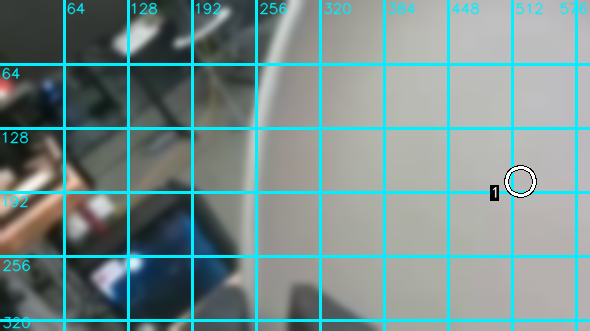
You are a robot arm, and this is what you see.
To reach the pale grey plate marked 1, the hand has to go right.
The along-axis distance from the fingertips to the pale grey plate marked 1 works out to 2.2 in.
